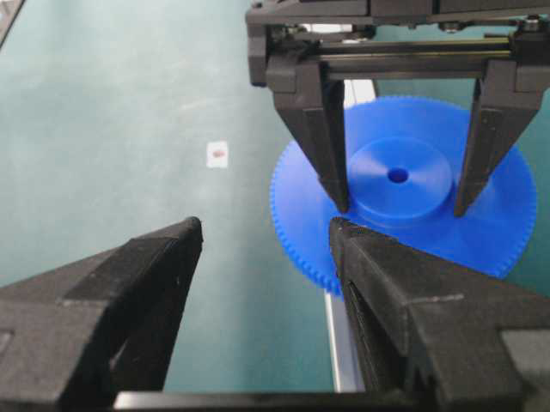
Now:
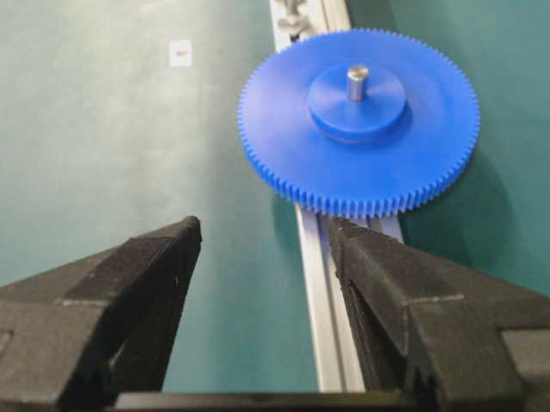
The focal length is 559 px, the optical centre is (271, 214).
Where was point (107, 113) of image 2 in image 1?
[144, 212]
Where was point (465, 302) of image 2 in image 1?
on the gripper
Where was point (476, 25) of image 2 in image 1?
hidden
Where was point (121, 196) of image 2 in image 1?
hidden
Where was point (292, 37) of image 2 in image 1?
hidden
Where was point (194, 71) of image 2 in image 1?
[229, 173]
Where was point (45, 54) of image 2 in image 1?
[88, 149]
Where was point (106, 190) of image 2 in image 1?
hidden
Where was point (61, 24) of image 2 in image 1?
[105, 119]
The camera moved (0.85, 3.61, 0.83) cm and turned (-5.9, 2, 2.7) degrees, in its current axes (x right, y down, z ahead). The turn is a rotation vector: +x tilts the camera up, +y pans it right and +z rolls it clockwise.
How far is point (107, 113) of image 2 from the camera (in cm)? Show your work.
Match in image 1: (144, 212)
Lens distortion: small
Without the rotation = (144, 212) rotated by (5.9, -2, -2.7) degrees = (121, 161)
Shift in y = 161 − 113 = 48 px
Pixels from centre = 161 − 214 = -53 px
Depth = (focal length × move down − pixels from centre × move ahead) ÷ shift = (559 × 3.61 − (-53) × 0.83) ÷ 48 = (2017.99 − (-43.99)) ÷ 48 = 2061.98 ÷ 48 = 43.0 cm
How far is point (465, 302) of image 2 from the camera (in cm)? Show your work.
Match in image 1: it moves with the camera, so can't triangulate
Depth by eye ≈ 8.8 cm
